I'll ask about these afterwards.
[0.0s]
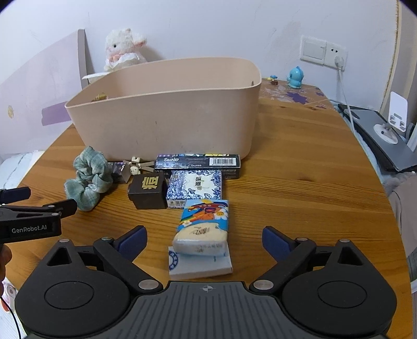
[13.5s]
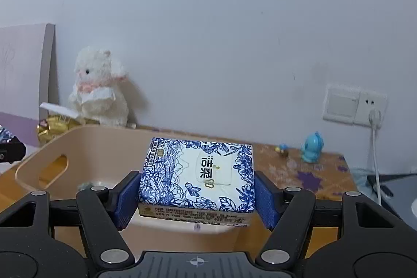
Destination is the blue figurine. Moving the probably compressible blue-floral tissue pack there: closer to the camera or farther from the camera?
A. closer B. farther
B.

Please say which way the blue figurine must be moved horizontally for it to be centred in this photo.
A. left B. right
A.

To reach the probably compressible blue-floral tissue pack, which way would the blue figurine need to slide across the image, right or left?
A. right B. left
B.

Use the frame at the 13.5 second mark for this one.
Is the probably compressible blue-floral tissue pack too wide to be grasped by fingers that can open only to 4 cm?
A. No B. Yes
B.

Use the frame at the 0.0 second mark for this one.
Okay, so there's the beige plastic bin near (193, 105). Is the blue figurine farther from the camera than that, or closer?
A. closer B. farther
B.

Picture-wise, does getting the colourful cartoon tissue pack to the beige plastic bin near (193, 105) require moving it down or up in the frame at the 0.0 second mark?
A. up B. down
A.

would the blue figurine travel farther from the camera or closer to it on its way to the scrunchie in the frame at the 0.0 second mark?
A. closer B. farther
A.

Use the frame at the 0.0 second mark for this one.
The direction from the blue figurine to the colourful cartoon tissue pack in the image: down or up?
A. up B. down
B.

